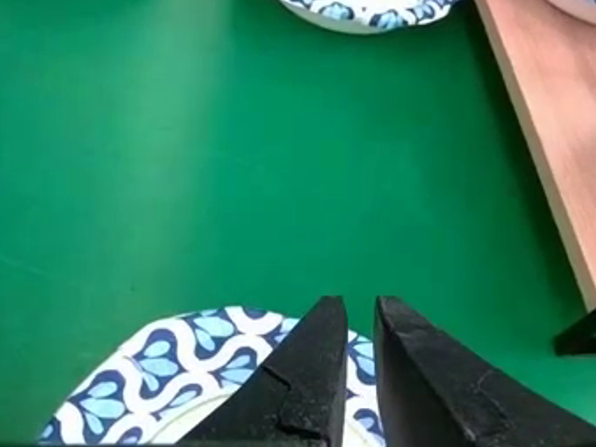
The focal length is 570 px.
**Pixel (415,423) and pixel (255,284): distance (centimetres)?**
23.6 centimeters

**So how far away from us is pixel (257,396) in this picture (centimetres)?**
6.8 centimeters

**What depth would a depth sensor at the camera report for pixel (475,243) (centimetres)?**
35.1 centimeters

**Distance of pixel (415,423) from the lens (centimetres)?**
7.8 centimeters

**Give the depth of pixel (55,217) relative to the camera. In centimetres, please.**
31.3 centimeters

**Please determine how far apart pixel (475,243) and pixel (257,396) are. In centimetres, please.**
30.6 centimeters

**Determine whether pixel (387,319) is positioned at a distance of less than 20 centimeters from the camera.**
Yes

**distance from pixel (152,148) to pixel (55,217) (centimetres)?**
7.0 centimeters

